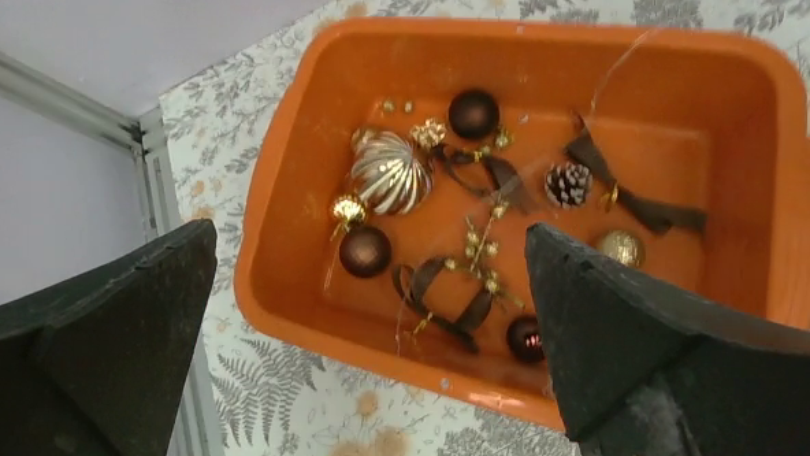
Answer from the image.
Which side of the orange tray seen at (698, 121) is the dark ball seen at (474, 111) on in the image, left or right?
left
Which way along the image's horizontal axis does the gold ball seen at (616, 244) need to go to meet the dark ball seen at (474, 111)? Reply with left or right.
left
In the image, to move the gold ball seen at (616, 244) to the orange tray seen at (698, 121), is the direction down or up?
up
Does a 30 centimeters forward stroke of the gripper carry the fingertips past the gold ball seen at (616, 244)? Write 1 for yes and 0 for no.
1
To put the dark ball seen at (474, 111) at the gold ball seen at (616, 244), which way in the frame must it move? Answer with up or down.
down
